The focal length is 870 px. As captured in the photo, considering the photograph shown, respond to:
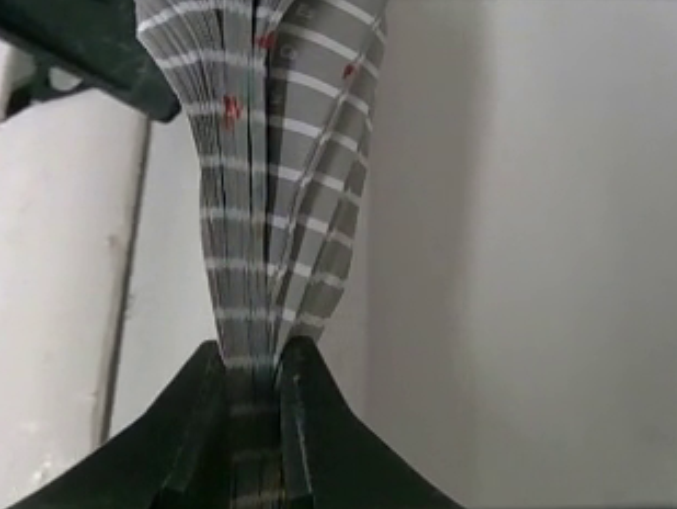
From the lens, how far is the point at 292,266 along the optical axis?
15.1cm

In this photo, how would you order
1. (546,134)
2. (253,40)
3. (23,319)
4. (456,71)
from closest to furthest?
(253,40) → (546,134) → (456,71) → (23,319)

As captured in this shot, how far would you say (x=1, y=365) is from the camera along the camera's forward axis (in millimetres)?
430

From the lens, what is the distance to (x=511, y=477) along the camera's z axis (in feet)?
0.918

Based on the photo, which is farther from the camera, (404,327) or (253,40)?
(404,327)

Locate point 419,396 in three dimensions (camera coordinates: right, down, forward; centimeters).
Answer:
(2.8, 4.9, 30.4)

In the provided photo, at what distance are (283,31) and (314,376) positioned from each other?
0.061 metres

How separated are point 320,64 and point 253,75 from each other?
0.012 meters

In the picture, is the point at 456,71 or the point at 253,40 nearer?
the point at 253,40

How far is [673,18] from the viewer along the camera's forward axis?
0.295 m

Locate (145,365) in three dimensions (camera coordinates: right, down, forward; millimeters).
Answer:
(-85, 49, 378)

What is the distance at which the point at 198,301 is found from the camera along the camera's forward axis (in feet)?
1.220

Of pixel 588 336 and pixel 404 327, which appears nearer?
pixel 588 336

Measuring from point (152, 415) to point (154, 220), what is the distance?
0.303m

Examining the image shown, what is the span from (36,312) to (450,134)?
0.230 m

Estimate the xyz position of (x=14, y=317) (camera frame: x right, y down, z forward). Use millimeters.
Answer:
(-167, 32, 436)

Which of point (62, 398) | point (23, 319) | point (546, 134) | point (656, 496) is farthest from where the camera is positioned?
point (23, 319)

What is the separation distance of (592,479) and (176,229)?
212 millimetres

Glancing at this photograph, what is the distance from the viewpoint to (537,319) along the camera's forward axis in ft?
0.951

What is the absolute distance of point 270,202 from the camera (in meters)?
0.151

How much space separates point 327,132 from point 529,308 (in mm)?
162

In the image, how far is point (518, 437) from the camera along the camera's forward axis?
0.282 meters

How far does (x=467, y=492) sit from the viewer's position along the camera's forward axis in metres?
0.286
